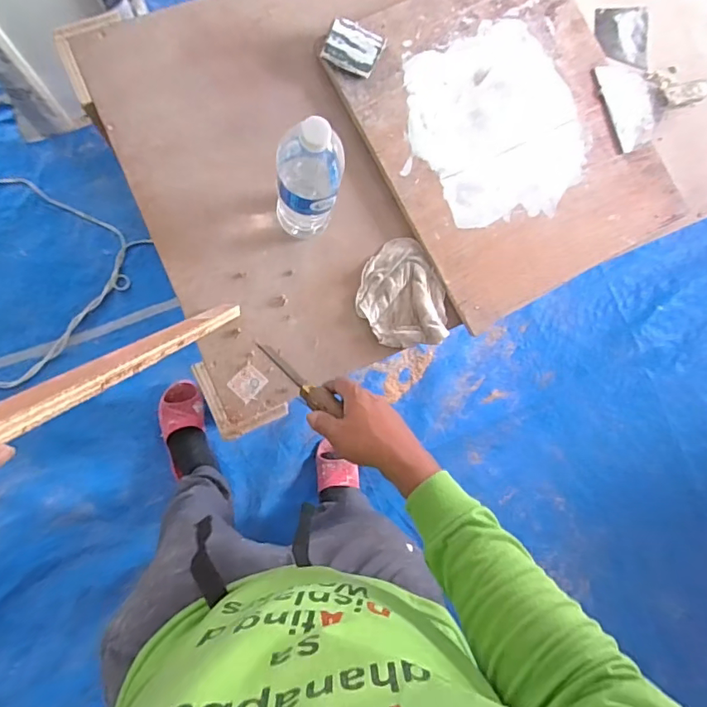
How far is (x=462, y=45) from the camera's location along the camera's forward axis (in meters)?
0.793

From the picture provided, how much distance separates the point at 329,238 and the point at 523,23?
1.552ft

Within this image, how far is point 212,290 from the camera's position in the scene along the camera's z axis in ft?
2.396

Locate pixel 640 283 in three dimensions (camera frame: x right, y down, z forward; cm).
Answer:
(93.1, -22.7, 164.8)

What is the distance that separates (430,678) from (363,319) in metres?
0.519

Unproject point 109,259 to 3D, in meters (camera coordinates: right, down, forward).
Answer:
(-0.669, -0.258, 1.393)

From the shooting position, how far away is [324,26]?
0.767 metres

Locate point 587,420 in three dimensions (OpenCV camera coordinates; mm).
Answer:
(731, 211, 1586)

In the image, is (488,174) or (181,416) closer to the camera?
(488,174)

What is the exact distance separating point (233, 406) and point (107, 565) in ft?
3.098

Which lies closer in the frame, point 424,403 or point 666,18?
point 666,18

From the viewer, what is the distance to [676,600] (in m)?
1.535

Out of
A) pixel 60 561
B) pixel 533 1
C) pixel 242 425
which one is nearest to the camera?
pixel 242 425

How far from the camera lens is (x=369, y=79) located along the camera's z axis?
0.768 meters

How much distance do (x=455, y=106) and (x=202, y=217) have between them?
1.393 ft

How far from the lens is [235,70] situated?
743mm

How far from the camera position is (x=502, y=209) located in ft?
2.572

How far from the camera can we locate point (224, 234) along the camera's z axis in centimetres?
73.7

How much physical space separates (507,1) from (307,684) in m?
0.958

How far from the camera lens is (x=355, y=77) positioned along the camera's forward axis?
2.513 feet

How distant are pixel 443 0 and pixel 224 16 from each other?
0.340 meters

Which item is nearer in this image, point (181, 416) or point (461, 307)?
point (461, 307)

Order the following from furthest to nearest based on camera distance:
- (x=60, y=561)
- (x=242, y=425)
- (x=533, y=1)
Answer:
(x=60, y=561) → (x=533, y=1) → (x=242, y=425)
